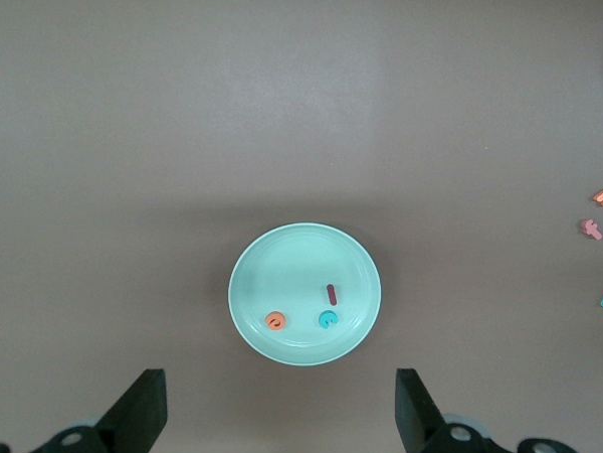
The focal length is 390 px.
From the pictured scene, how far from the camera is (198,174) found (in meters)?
0.491

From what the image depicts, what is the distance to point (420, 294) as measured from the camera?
0.535 meters

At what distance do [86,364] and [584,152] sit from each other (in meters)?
0.730

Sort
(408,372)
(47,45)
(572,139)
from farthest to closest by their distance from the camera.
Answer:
1. (572,139)
2. (47,45)
3. (408,372)

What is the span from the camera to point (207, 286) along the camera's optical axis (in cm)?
52.2

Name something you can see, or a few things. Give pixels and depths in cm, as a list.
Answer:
- green plate (283, 276): 51.9 cm

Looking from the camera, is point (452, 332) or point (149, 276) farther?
point (452, 332)

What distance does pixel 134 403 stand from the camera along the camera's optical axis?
12.3 centimetres

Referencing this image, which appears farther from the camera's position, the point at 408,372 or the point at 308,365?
the point at 308,365

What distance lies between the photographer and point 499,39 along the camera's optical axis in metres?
0.469

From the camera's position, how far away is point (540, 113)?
48.9 cm

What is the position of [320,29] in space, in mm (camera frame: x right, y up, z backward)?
(22, 232, -460)

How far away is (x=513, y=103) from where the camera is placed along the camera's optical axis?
48.5 centimetres

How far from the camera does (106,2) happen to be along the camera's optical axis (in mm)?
446

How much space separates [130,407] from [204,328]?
16.90 inches

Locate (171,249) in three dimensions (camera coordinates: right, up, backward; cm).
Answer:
(-17.0, -3.0, -50.9)

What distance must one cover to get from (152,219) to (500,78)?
47.4cm

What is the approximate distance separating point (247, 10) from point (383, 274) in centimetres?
36.8
